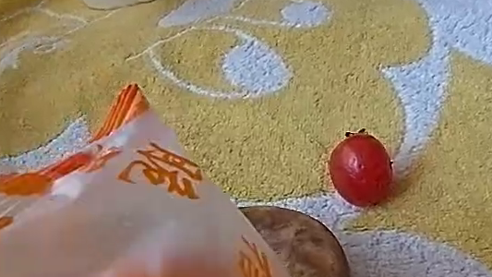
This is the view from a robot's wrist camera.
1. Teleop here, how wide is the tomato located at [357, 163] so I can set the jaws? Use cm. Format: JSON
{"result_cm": 2.6}
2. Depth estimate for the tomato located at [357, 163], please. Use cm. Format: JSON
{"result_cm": 22.8}
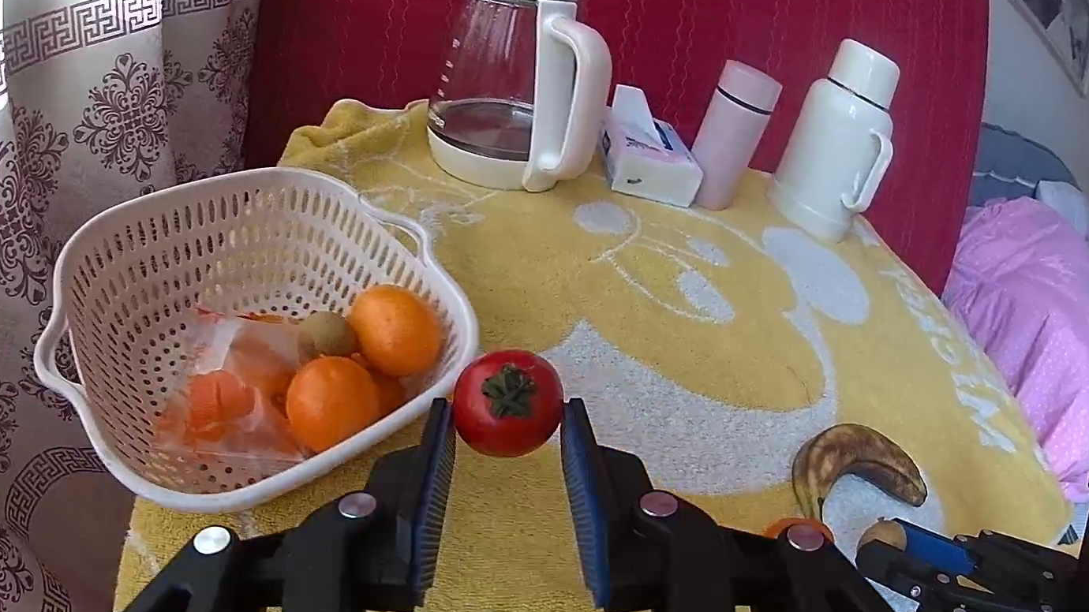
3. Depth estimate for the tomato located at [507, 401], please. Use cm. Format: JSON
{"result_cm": 10.8}
